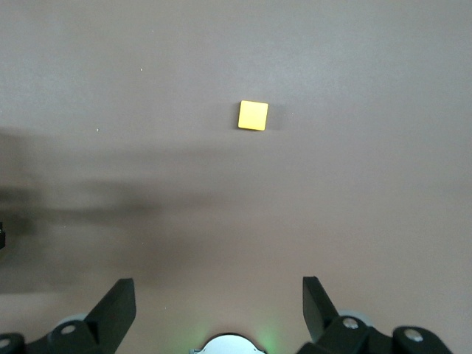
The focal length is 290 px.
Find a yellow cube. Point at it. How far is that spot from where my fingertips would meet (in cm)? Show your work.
Where the fingertips would meet: pixel (219, 282), depth ≈ 16.4 cm
Yellow cube: pixel (253, 113), depth ≈ 53.6 cm
Forward = object depth - fingertip depth = 53.6 - 16.4 = 37.2 cm
Right of the fingertips ≈ 4.0 cm
Down from the fingertips ≈ -18.0 cm
Distance = √(forward² + right² + down²) = √(37.2² + 4.0² + (-18.0)²) = 41.5 cm
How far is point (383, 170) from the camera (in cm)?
59.9
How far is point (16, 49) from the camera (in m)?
0.547
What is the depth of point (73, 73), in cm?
55.7
